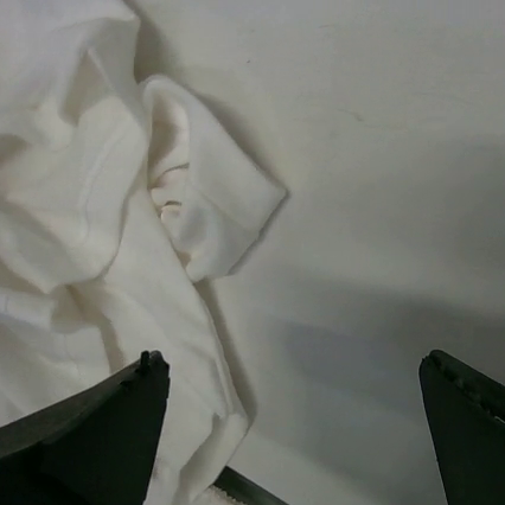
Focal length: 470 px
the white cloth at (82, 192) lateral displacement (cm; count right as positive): -10.4
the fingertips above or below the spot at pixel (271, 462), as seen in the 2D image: above
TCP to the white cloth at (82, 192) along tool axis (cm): 10.5
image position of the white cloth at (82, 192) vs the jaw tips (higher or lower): higher
